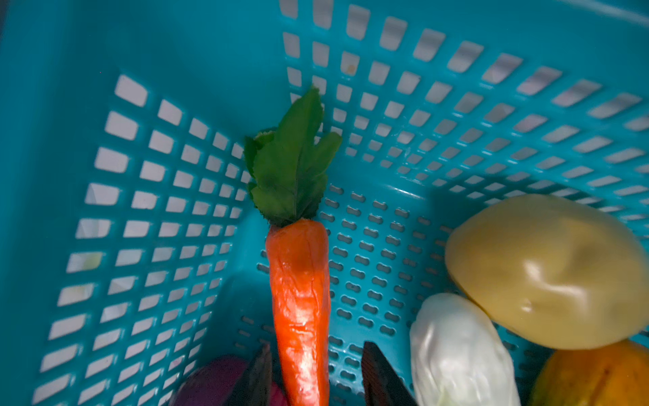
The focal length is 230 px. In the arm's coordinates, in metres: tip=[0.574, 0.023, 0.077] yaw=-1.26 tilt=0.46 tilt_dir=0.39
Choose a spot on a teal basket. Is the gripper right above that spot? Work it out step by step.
Teal basket: at (485, 102)
Going straight down, the gripper lands at: (315, 323)
Error right in the image ~ 0.056 m
Error up in the image ~ 0.086 m
Image right, in the arm's axes = (cos(yaw), sin(yaw)) = (cos(-1.26), sin(-1.26)) = (0.306, -0.952)
Image up, in the arm's axes = (-sin(yaw), cos(yaw)) = (0.952, 0.306)
Move = error right * image right + error up * image up = 0.056 * (0.306, -0.952) + 0.086 * (0.952, 0.306) = (0.099, -0.027) m
Goal = tip + move = (0.574, 0.023) + (0.099, -0.027) = (0.673, -0.004) m
Distance to move = sqrt(0.099**2 + (-0.027)**2) = 0.103 m
Lined up (within 0.02 m)? 0.103 >= 0.02, so no
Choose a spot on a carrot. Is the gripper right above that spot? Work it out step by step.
Carrot: at (287, 162)
Going straight down, the gripper lands at: (315, 323)
Error right in the image ~ -0.012 m
Error up in the image ~ 0.074 m
Image right, in the arm's axes = (cos(yaw), sin(yaw)) = (cos(-1.26), sin(-1.26)) = (0.306, -0.952)
Image up, in the arm's axes = (-sin(yaw), cos(yaw)) = (0.952, 0.306)
Move = error right * image right + error up * image up = -0.012 * (0.306, -0.952) + 0.074 * (0.952, 0.306) = (0.067, 0.034) m
Goal = tip + move = (0.574, 0.023) + (0.067, 0.034) = (0.641, 0.057) m
Distance to move = sqrt(0.067**2 + 0.034**2) = 0.075 m
Lined up (within 0.02 m)? 0.075 >= 0.02, so no
